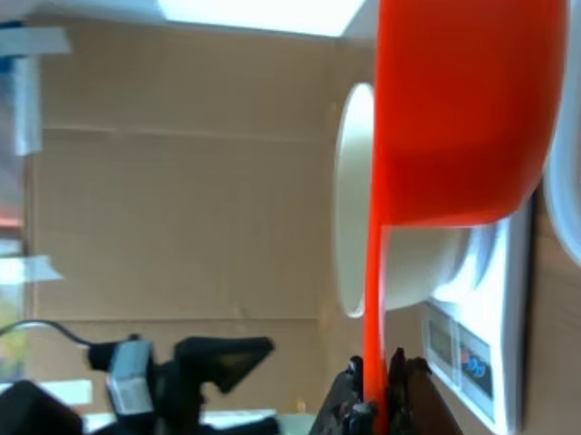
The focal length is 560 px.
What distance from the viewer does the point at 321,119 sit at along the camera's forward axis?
1.177 m

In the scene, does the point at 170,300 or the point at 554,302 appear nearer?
the point at 554,302

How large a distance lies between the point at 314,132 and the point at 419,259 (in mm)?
863

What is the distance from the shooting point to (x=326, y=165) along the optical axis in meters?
1.183

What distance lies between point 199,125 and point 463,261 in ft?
2.883

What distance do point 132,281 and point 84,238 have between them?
0.408 feet

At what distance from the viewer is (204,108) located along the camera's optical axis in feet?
3.785

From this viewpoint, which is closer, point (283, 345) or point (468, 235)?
point (468, 235)

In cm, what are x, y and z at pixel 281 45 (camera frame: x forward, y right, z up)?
(116.3, -1.3, 35.7)

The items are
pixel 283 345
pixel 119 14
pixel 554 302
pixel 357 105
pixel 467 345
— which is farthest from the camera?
pixel 283 345

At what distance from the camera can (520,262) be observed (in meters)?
0.335

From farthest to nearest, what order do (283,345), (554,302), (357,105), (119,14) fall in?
(283,345)
(119,14)
(357,105)
(554,302)

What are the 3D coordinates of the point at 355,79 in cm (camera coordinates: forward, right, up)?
(93.5, 11.3, 23.3)

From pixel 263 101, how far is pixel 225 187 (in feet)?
0.632

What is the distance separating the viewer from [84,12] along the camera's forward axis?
3.680 ft

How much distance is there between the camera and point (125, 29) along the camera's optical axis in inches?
44.73

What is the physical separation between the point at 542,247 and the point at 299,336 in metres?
0.934

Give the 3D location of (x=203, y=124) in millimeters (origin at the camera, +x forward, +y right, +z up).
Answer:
(1155, -170, 188)

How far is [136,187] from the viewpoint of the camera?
115.5cm

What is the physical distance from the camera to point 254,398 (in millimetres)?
1228

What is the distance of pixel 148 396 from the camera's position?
1.414ft

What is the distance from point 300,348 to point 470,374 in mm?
857

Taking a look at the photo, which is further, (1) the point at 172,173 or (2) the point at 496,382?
(1) the point at 172,173
